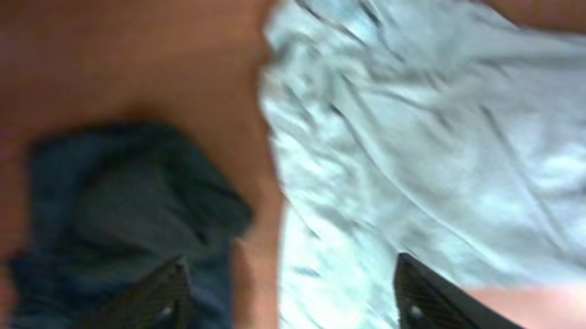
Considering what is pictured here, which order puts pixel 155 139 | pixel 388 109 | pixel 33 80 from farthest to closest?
pixel 33 80, pixel 388 109, pixel 155 139

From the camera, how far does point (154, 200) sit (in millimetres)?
299

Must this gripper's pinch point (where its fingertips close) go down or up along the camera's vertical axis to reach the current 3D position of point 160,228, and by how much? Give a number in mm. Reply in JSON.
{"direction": "down", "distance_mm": 33}

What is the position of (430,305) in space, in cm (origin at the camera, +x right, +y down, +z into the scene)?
(3.3, 3.4, 7.2)

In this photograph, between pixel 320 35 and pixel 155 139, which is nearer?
pixel 155 139

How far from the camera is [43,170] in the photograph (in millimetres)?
381

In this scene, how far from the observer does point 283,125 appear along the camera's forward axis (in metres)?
0.38

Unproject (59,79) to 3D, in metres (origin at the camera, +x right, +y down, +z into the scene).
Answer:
(-0.337, -0.123, 0.421)

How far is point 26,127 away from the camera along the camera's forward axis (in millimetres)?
429

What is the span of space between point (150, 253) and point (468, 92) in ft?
1.33

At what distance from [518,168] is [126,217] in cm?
44.4

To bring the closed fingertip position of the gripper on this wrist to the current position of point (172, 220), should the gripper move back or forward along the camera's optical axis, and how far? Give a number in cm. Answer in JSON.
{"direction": "forward", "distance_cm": 20.4}

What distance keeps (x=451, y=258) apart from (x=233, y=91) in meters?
0.34

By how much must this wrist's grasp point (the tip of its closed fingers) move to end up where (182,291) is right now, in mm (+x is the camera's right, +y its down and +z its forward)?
(-33, 5, -4)

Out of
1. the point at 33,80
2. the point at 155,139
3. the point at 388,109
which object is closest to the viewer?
the point at 155,139

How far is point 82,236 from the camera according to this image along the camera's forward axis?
1.162ft

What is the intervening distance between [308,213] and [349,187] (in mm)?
60

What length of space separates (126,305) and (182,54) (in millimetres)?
391

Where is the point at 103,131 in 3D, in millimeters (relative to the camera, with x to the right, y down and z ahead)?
(-244, -43, 378)

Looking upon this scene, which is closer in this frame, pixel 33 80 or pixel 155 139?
pixel 155 139

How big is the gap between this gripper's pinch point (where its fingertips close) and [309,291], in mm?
309

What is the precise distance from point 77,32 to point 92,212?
263mm

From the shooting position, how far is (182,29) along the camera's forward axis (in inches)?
15.44

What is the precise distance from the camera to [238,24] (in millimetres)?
381

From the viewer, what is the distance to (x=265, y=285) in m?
0.38

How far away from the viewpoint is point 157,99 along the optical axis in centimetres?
39.9
